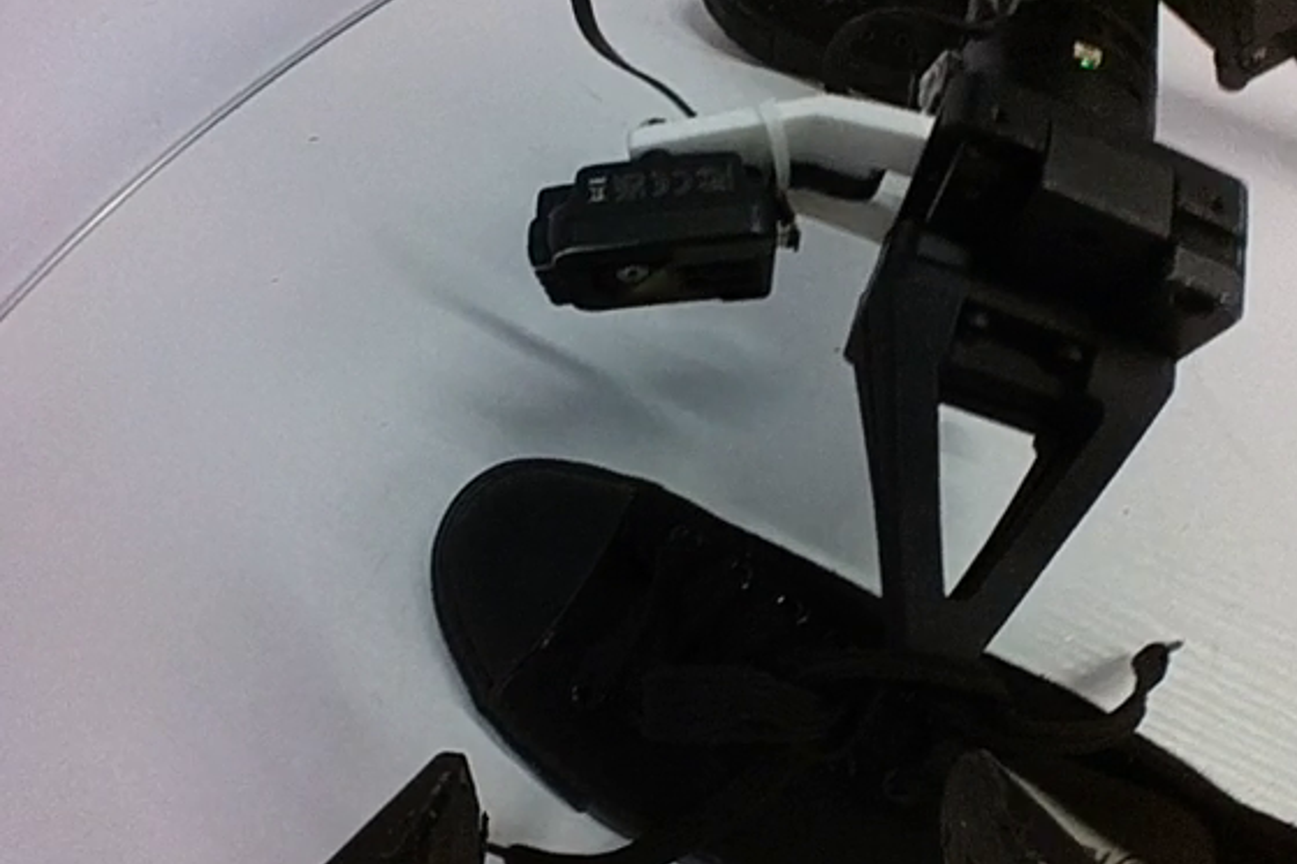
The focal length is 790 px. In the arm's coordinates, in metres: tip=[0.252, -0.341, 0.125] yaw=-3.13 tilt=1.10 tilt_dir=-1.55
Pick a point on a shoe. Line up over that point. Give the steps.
Shoe: pixel (631, 705)
Spot straight below the gripper: (734, 842)
Gap right in the picture ≈ -0.025 m
Gap up in the picture ≈ 0.033 m
Picture right, in the arm's axes = (cos(yaw), sin(yaw)) = (cos(-3.13), sin(-3.13)) = (-1.000, -0.012)
Picture up, in the arm's axes = (-sin(yaw), cos(yaw)) = (0.012, -1.000)
Move = gap right × picture right + gap up × picture up = -0.025 × (-1.000, -0.012) + 0.033 × (0.012, -1.000) = (0.025, -0.033) m
Goal = tip + move = (0.252, -0.341) + (0.025, -0.033) = (0.277, -0.374) m
Distance to move = √(0.025² + (-0.033)²) = 0.041 m
Lined up before moving (within 0.02 m)? 0.041 ≥ 0.02, so no
